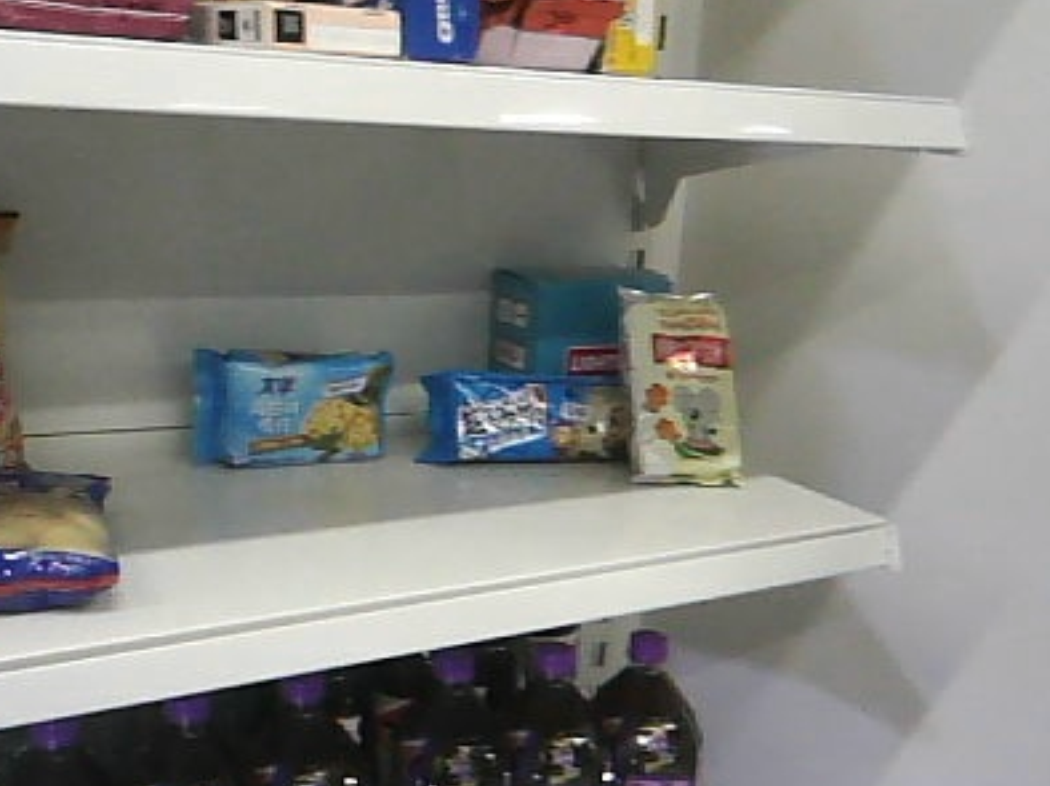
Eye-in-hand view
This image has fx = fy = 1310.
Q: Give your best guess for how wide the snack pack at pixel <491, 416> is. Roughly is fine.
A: 7 centimeters.
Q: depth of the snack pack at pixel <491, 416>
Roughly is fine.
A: 105 centimeters.
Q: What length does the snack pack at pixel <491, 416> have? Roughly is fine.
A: 17 centimeters.
